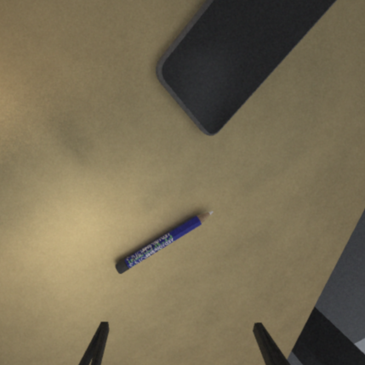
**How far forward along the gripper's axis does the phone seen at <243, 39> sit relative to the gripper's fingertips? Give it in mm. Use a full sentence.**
The approach-axis offset between the TCP and the phone seen at <243, 39> is 102mm.

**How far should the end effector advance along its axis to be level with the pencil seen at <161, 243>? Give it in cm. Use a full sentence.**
Projected onto the approach axis, the distance from the fingertips to the pencil seen at <161, 243> comes to 10.1cm.

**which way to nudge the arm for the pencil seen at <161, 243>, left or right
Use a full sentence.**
From the hand's current position, the pencil seen at <161, 243> is to the left.

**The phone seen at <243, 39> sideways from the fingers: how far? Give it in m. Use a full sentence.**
The lateral offset of the phone seen at <243, 39> from the gripper fingertips is 0.044m to the right.

